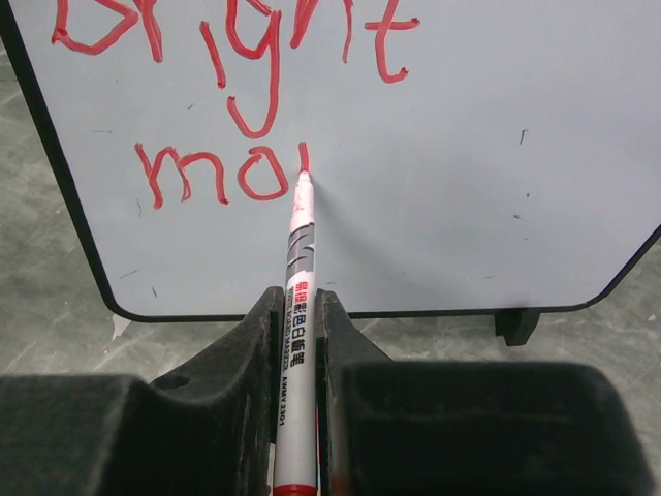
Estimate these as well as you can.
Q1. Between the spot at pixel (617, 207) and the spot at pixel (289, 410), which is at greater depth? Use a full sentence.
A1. In this photo, of the spot at pixel (617, 207) and the spot at pixel (289, 410), the more distant one is the spot at pixel (617, 207).

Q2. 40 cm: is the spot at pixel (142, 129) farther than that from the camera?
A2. no

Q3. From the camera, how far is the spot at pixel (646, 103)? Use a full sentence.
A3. The scene depth at the spot at pixel (646, 103) is 18.5 cm.

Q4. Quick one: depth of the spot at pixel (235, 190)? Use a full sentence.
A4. The depth of the spot at pixel (235, 190) is 19.7 cm.

